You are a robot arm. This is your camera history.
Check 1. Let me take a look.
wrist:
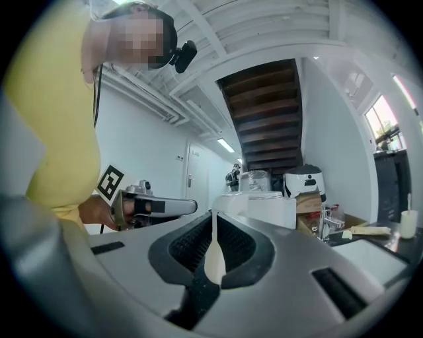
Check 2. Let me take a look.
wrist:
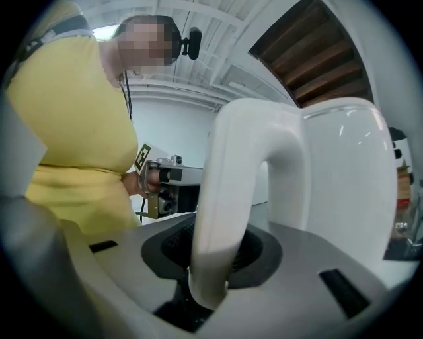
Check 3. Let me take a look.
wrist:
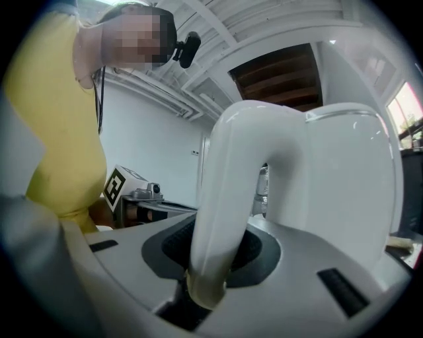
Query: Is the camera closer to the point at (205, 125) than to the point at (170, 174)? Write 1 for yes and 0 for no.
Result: 0
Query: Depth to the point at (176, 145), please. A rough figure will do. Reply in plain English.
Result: That's 2.1 m.
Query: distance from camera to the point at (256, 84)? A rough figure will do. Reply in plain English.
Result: It's roughly 1.3 m from the lens.
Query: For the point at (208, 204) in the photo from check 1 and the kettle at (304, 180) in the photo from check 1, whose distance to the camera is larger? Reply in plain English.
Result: The point at (208, 204) in the photo from check 1 sits farther back.
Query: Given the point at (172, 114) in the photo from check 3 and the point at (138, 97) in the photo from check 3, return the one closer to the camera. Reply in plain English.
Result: The point at (138, 97) in the photo from check 3 is closer.
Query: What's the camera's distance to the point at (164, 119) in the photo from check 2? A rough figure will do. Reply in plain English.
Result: Roughly 1.8 m.
